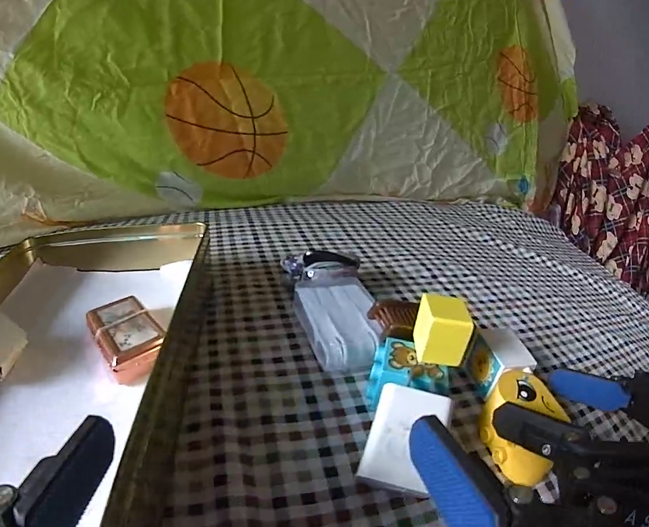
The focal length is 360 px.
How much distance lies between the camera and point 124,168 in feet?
1.299

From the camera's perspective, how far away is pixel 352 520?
127mm

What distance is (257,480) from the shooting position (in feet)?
0.464

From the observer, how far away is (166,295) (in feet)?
0.893

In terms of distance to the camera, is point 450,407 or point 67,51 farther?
point 67,51

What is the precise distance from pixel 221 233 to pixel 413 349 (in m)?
0.288

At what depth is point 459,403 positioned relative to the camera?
200 mm

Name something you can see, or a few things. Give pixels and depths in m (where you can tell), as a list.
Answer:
- dark clip [323,262]: 0.281 m
- gold tin tray [160,384]: 0.134 m
- red patterned fabric [632,198]
- clear plastic case [338,326]
- copper case [125,329]: 0.197 m

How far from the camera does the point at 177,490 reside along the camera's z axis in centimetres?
12.9

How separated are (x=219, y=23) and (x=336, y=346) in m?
0.395

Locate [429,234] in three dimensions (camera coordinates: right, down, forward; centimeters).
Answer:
(14.2, -4.1, 46.6)

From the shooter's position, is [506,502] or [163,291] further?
[163,291]

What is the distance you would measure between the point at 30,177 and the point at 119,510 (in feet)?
1.500

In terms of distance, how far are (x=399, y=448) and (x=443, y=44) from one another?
57.9cm

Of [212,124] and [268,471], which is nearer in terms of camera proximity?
[268,471]

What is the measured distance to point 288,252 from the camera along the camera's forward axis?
37.8 cm

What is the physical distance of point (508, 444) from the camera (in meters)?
0.151

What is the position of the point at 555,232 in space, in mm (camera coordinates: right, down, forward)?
(445, -75, 577)
